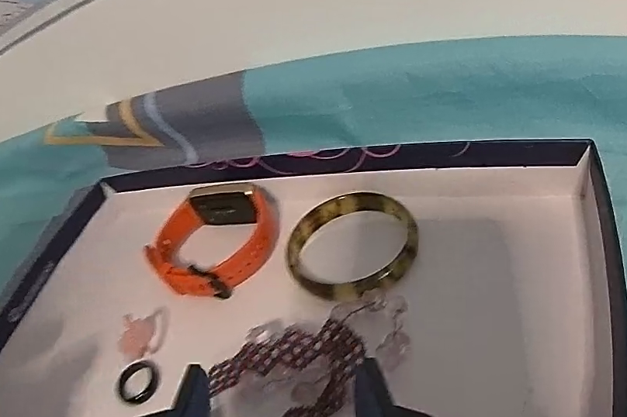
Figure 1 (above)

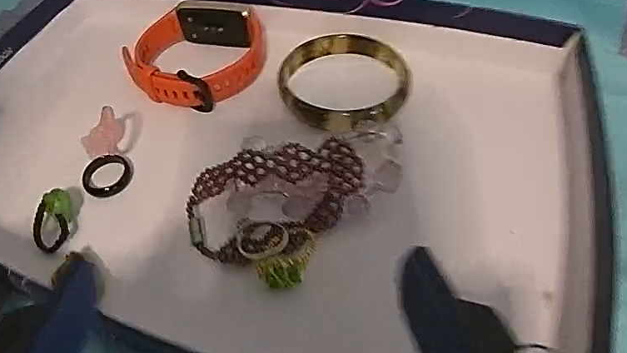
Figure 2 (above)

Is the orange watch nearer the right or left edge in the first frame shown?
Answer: Left
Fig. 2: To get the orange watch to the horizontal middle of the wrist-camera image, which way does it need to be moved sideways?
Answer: Right
